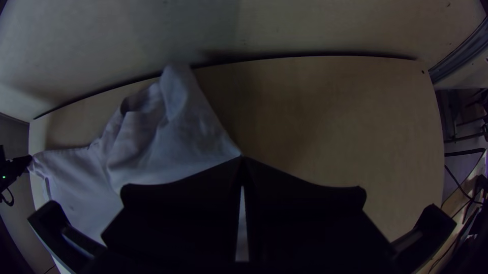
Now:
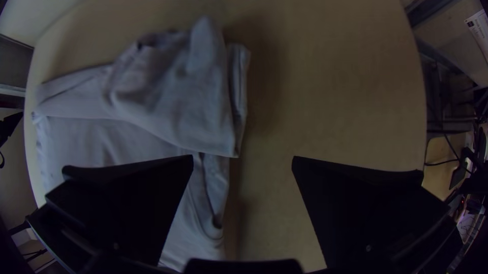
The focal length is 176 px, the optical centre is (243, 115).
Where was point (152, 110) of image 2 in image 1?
moved
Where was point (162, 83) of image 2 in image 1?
moved
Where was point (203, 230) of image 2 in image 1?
out of view
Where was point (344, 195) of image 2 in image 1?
on the gripper
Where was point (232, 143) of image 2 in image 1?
moved
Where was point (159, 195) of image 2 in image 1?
on the gripper
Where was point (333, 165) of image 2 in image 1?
on the gripper
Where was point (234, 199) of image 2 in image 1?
out of view
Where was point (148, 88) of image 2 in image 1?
moved
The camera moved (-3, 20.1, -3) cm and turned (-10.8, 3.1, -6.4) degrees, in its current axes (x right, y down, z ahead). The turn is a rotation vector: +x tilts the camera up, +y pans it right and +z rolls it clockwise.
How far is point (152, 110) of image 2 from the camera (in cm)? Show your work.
Match in image 1: it moved, so can't triangulate
Depth ≈ 16.1 cm
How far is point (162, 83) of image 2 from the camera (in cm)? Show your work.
Match in image 1: it moved, so can't triangulate
Depth ≈ 16.6 cm
